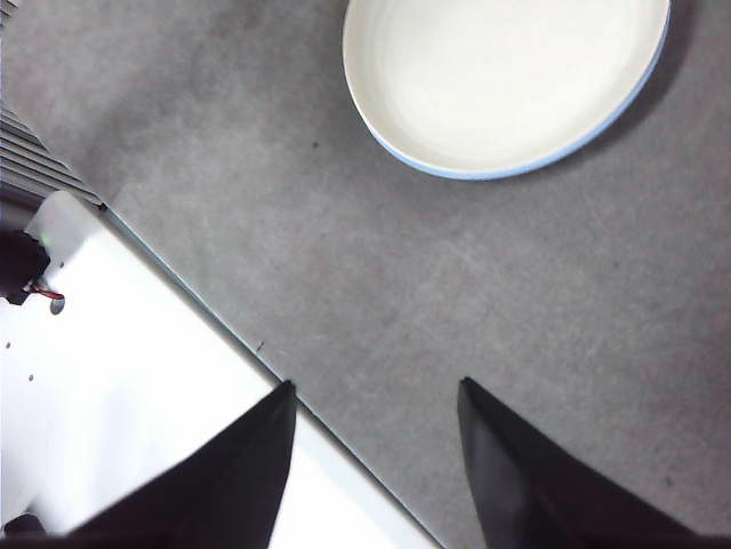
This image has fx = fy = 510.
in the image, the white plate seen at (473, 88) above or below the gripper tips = above
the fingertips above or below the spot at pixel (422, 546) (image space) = above
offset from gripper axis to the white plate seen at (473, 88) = right 6.6 cm, up 6.2 cm
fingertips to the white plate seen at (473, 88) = 27.9 cm
